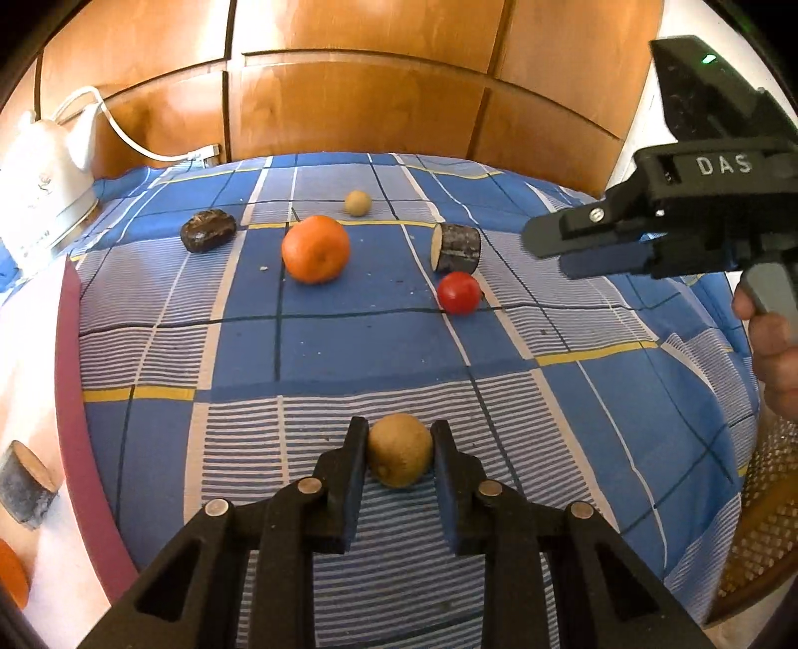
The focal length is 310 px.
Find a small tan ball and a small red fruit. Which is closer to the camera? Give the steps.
Small tan ball: at (358, 203), depth ≈ 23.5 cm
Small red fruit: at (459, 292), depth ≈ 16.6 cm
Compare the depths: 16.6 < 23.5
Answer: small red fruit
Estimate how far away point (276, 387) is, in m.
0.13
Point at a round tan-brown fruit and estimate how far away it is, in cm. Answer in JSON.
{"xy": [399, 457], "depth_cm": 9.8}
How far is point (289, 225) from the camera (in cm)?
21.9
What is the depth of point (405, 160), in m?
0.35
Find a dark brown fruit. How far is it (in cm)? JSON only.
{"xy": [208, 230], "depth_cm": 17.3}
